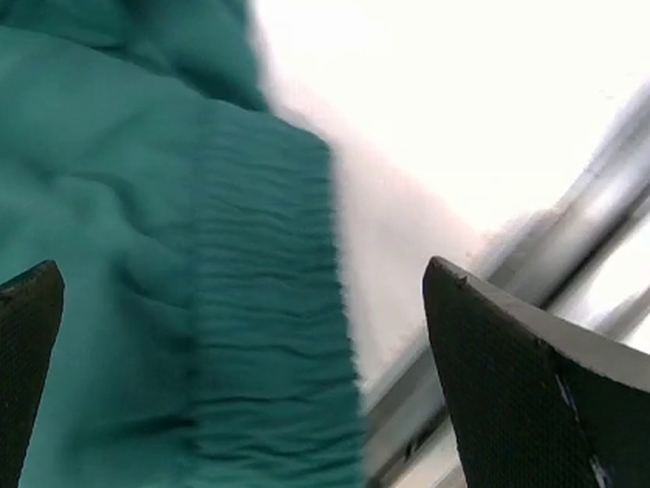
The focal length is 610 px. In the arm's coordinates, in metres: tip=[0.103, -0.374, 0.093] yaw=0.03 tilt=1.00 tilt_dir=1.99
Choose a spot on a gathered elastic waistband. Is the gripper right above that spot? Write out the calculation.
Gathered elastic waistband: at (265, 290)
Where the gripper would land: (319, 257)
Offset right in the image: about -0.011 m
Offset up in the image: about -0.010 m
Image right, in the arm's axes = (cos(yaw), sin(yaw)) = (cos(0.03), sin(0.03)) = (1.000, 0.030)
Image up, in the arm's axes = (-sin(yaw), cos(yaw)) = (-0.030, 1.000)
Move = offset right * image right + offset up * image up = -0.011 * (1.000, 0.030) + (-0.010) * (-0.030, 1.000) = (-0.011, -0.010) m
Goal = tip + move = (0.103, -0.374) + (-0.011, -0.010) = (0.092, -0.384) m
Length of the move = sqrt((-0.011)^2 + (-0.010)^2) = 0.015 m
Lined up (within 0.02 m)? 0.015 < 0.02, so yes
